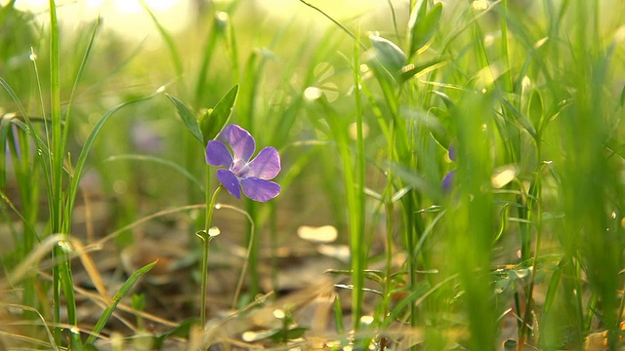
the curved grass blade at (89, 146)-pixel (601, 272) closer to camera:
Pixel (601, 272)
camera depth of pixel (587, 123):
37.6 centimeters
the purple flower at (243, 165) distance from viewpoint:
44.5 centimeters
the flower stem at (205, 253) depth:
42.3 centimeters
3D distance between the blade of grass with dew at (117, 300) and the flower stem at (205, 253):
4.4 centimeters
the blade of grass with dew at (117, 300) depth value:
43.0 centimeters
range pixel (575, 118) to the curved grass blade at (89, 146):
20.0 centimeters
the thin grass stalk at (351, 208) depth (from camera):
44.4 centimeters
